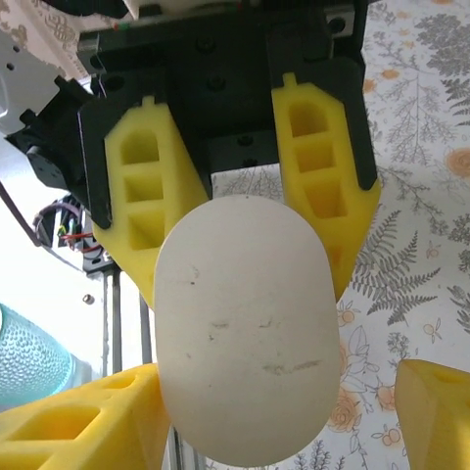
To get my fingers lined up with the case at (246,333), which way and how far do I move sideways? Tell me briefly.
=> It's 0.8 cm left.
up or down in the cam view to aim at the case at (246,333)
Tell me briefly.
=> I'd say up.
